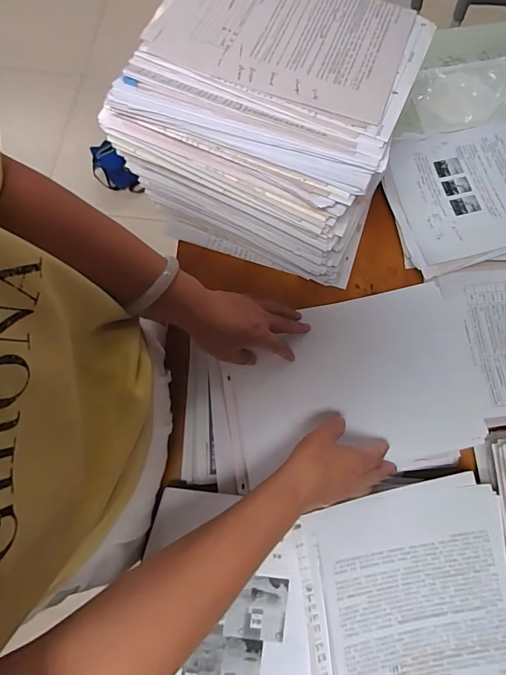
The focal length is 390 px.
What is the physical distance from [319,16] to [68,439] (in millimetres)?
514

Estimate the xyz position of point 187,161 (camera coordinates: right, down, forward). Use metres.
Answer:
(-0.073, -0.206, 0.442)

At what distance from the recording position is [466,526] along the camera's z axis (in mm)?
453

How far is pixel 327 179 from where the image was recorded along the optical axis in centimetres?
38.8

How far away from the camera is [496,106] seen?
61.9 cm

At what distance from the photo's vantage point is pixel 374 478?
17.48 inches

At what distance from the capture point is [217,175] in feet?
1.429

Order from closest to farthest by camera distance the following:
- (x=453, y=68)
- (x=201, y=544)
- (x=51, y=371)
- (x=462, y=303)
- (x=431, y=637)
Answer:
(x=51, y=371)
(x=201, y=544)
(x=431, y=637)
(x=462, y=303)
(x=453, y=68)

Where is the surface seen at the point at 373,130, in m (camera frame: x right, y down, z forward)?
(0.131, -0.224, 0.383)

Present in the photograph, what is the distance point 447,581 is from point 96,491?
0.386m

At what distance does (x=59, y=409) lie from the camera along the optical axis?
0.306m

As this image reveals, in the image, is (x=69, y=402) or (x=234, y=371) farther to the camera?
(x=234, y=371)

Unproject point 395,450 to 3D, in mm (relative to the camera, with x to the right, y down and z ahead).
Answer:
(181, 136, 488)

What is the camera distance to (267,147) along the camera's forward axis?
396mm

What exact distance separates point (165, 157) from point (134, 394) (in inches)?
10.67

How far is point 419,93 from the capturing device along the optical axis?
24.54 inches

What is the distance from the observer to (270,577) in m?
0.474

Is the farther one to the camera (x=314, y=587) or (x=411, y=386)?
(x=411, y=386)

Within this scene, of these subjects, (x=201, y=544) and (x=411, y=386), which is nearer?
(x=201, y=544)

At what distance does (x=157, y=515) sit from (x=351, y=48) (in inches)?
23.37

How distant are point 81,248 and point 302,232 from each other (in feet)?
0.753

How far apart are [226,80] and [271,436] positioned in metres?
0.424

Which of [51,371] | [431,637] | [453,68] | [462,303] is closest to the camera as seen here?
[51,371]
